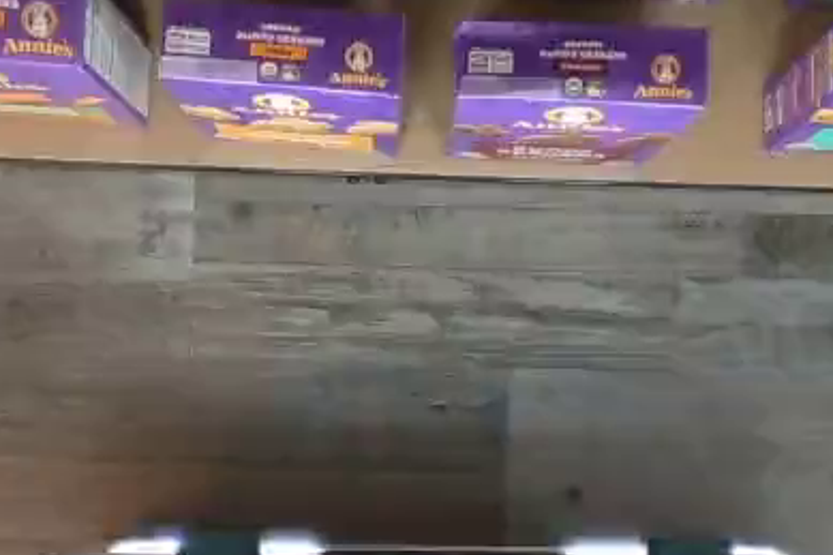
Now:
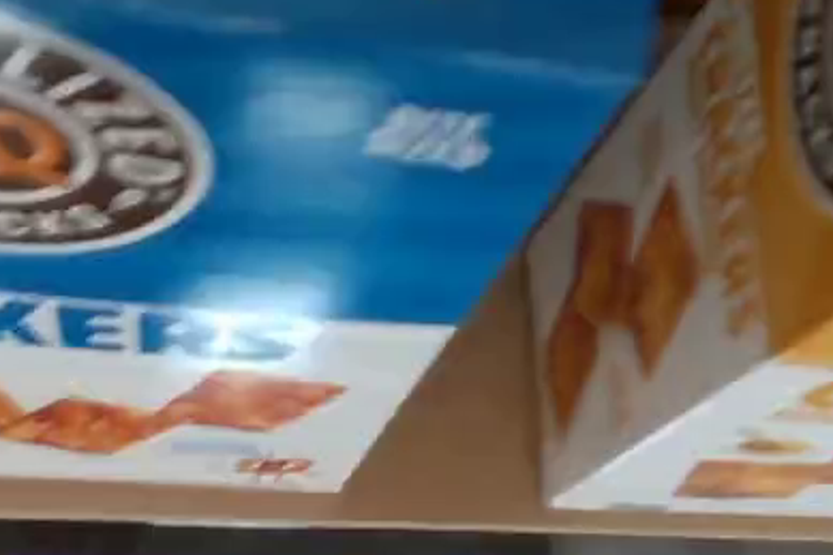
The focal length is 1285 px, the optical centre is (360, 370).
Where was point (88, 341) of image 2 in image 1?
out of view
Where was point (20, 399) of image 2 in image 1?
out of view
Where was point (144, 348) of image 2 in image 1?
out of view
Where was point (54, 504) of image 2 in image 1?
out of view
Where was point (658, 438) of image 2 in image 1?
out of view
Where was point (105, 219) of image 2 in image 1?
out of view
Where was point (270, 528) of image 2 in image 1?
out of view
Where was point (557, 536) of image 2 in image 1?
out of view
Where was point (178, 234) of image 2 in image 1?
out of view
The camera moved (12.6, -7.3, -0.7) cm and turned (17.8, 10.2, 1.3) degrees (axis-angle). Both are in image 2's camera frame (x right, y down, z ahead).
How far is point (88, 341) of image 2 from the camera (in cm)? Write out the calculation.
In image 1: out of view, so can't triangulate
Depth by eye: about 21.5 cm
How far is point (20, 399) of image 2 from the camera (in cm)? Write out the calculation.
In image 1: out of view, so can't triangulate
Depth by eye: about 24.7 cm
